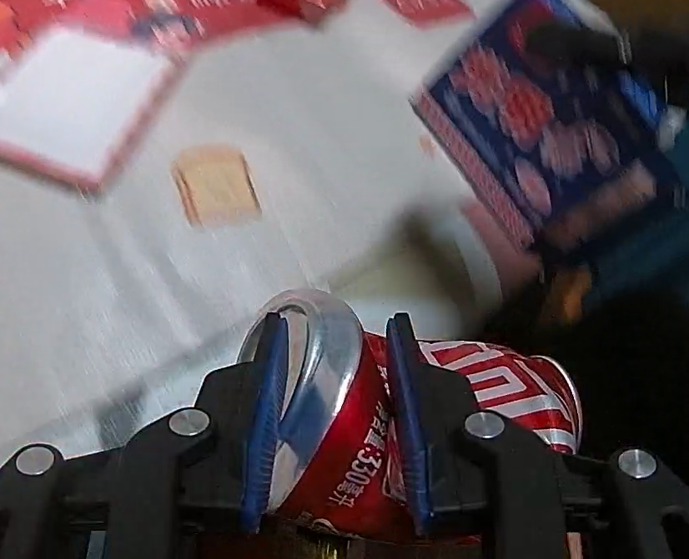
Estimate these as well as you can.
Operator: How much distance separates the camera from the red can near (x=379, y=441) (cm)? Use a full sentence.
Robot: The camera depth at the red can near (x=379, y=441) is 10.7 cm.
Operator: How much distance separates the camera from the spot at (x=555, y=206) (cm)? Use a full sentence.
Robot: The camera depth at the spot at (x=555, y=206) is 19.7 cm.
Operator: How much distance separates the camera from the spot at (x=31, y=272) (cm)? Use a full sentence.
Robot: The camera depth at the spot at (x=31, y=272) is 20.6 cm.
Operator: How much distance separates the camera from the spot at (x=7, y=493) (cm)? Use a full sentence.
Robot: The camera depth at the spot at (x=7, y=493) is 6.2 cm.
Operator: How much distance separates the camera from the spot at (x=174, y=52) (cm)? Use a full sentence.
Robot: The camera depth at the spot at (x=174, y=52) is 28.6 cm.
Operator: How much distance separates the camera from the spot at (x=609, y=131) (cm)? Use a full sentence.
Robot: The camera depth at the spot at (x=609, y=131) is 17.0 cm.
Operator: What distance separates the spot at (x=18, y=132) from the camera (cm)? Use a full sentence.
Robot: The distance between the lens and the spot at (x=18, y=132) is 22.5 cm.
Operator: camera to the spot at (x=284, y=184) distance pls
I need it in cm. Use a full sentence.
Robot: The spot at (x=284, y=184) appears at a camera distance of 27.1 cm.
